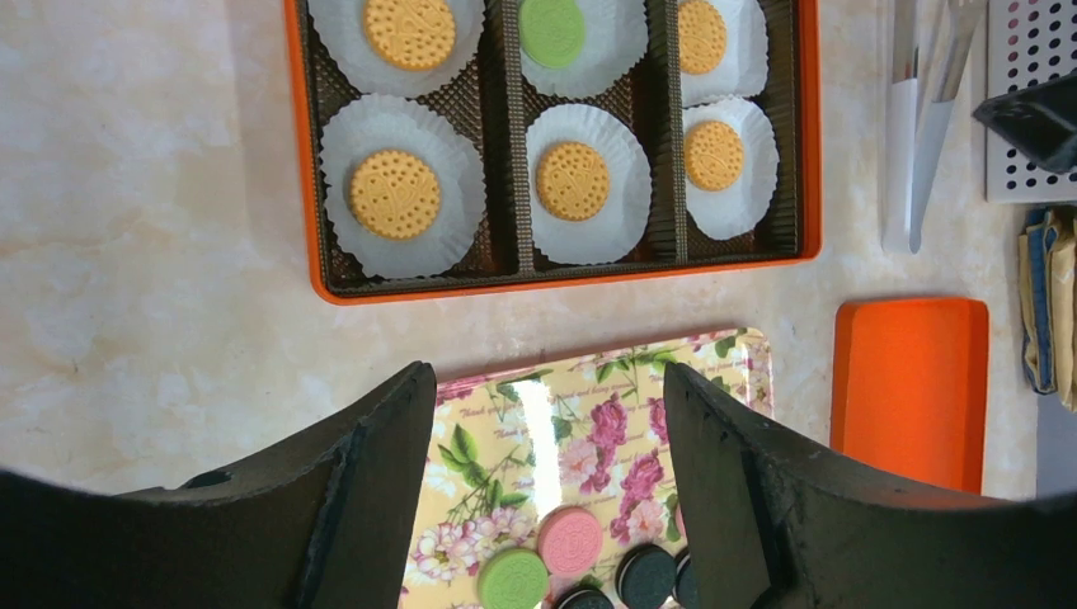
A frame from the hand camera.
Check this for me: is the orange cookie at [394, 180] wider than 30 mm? yes
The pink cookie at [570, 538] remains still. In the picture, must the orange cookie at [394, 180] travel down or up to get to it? down
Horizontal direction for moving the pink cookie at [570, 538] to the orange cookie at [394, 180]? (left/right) left
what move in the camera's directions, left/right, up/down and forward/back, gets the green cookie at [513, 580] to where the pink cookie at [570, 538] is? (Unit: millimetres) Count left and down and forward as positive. (-36, -20, +15)
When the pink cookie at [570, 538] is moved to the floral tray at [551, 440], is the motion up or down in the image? up
